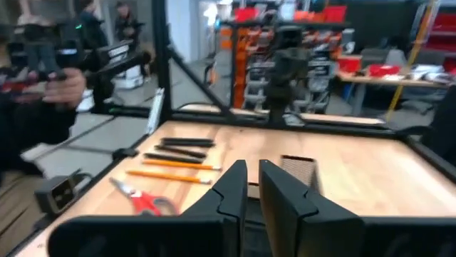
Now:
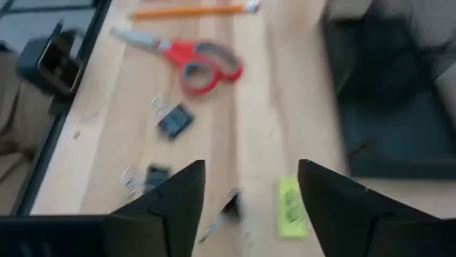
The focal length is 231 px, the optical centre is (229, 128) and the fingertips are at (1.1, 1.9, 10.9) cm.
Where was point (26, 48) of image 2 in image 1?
[50, 180]
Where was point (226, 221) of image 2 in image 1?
out of view
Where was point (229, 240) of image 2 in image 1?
out of view
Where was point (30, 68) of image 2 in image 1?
[43, 193]
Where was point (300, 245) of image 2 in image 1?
out of view
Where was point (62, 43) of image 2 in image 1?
[72, 181]
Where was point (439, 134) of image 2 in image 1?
out of view
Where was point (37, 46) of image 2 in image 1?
[56, 180]
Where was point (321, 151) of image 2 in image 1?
out of view
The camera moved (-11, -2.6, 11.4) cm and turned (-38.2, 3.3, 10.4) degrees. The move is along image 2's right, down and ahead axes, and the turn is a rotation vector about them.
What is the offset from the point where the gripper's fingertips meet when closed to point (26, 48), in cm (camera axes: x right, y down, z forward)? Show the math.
Match in image 1: (50, 180)
Lens distortion: small
Corrected for the turn = (50, 180) rotated by (38.2, -3.3, -10.4) degrees = (20, 55)
Shift in y = 55 - 48 = 7 px, too small to triangulate
Depth: about 22.7 cm
Right of the camera: about -20.2 cm
Down from the camera: about -7.9 cm
From the fingertips = (right, down, depth) - fingertips = (-20.2, -7.9, 22.7) - (1.1, 1.9, 10.9) = (-21.3, -9.8, 11.8) cm
Between the fingers? no
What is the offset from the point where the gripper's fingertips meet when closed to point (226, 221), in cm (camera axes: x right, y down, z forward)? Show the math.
Match in image 1: out of view, so can't triangulate
Depth: about 18.9 cm
Right of the camera = (x - centre x) * depth / focal length = (226 - 229) * 18.9 / 231 = -0.2 cm
Down from the camera = (y - centre y) * depth / focal length = (221 - 128) * 18.9 / 231 = 7.6 cm
From the fingertips = (right, down, depth) - fingertips = (-0.2, 7.6, 18.9) - (1.1, 1.9, 10.9) = (-1.3, 5.7, 8.0) cm
Between the fingers? no
